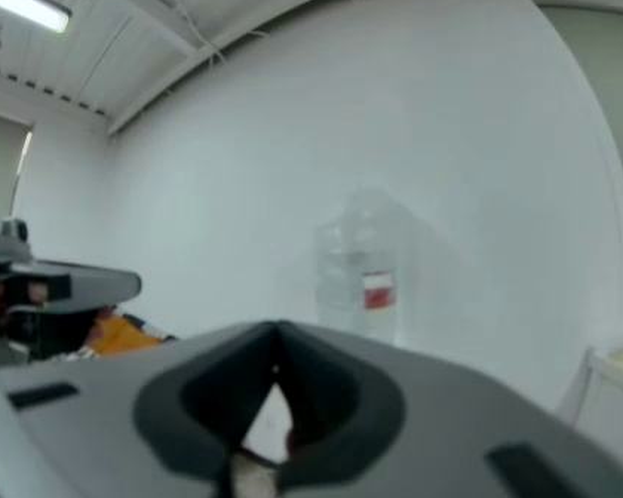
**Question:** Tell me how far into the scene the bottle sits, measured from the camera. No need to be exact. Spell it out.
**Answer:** sixty-one centimetres

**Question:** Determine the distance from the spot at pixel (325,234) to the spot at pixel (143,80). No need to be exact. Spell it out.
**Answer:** two hundred fifty-five centimetres

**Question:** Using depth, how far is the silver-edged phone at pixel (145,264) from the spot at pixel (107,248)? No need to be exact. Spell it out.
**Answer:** no silver-edged phone in view

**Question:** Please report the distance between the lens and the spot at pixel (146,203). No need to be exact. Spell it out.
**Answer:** one hundred fifty-five centimetres

